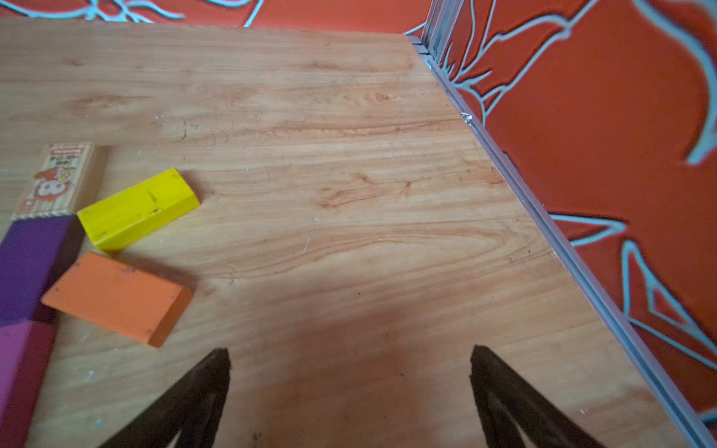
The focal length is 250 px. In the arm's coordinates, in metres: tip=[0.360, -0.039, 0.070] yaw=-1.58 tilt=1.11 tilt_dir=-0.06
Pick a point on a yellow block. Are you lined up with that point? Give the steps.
Yellow block: pixel (125, 217)
Where the gripper would land if it went straight down: (340, 380)
Gap right in the picture ≈ -0.144 m
Gap up in the picture ≈ 0.080 m
Picture right, in the arm's axes = (cos(yaw), sin(yaw)) = (cos(-1.58), sin(-1.58)) = (-0.009, -1.000)
Picture up, in the arm's axes = (-sin(yaw), cos(yaw)) = (1.000, -0.009)
Move = gap right × picture right + gap up × picture up = -0.144 × (-0.009, -1.000) + 0.080 × (1.000, -0.009) = (0.081, 0.143) m
New position = tip + move = (0.360, -0.039) + (0.081, 0.143) = (0.441, 0.104) m
Distance to move = √(0.081² + 0.143²) = 0.164 m
Lined up (within 0.02 m)? 0.164 ≥ 0.02, so no
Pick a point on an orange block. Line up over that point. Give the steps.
Orange block: pixel (103, 291)
Where the gripper would land if it went straight down: (340, 380)
Gap right in the picture ≈ -0.132 m
Gap up in the picture ≈ 0.034 m
Picture right, in the arm's axes = (cos(yaw), sin(yaw)) = (cos(-1.58), sin(-1.58)) = (-0.009, -1.000)
Picture up, in the arm's axes = (-sin(yaw), cos(yaw)) = (1.000, -0.009)
Move = gap right × picture right + gap up × picture up = -0.132 × (-0.009, -1.000) + 0.034 × (1.000, -0.009) = (0.035, 0.132) m
New position = tip + move = (0.360, -0.039) + (0.035, 0.132) = (0.395, 0.093) m
Distance to move = √(0.035² + 0.132²) = 0.137 m
Already lined up (within 0.02 m)? 0.137 ≥ 0.02, so no
